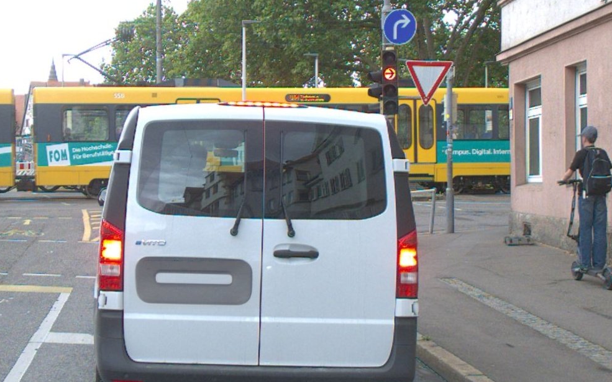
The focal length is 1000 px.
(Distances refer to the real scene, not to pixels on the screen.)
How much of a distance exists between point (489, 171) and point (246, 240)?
29572mm

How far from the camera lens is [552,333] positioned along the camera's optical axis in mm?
9416

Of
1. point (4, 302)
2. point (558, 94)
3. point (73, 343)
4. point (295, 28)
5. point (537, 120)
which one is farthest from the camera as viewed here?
point (295, 28)

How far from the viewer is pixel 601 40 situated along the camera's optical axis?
1526cm

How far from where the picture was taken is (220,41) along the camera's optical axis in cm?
4824

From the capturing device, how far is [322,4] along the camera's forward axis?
41734mm

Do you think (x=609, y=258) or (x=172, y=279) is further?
(x=609, y=258)

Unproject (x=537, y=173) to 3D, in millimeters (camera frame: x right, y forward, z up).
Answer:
(4301, 19287, 314)

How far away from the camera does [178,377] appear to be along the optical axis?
5.37 m

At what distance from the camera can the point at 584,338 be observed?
9253 millimetres

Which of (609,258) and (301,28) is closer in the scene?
(609,258)

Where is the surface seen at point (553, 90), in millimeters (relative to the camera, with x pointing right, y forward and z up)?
(4147, 17393, 1622)

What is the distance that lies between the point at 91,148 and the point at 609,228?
2167cm

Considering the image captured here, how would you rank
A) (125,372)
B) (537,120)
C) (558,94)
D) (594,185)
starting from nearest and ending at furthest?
1. (125,372)
2. (594,185)
3. (558,94)
4. (537,120)

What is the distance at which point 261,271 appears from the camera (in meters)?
5.45

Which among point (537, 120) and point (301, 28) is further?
point (301, 28)

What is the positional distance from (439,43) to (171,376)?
48.2 m

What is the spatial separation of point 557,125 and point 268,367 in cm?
1278

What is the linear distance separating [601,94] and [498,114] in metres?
21.9

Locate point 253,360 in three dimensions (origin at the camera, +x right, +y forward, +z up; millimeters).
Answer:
(-290, 5467, -878)

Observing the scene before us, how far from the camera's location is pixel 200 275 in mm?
5404

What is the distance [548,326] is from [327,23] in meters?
34.0

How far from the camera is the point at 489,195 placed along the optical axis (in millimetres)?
33232
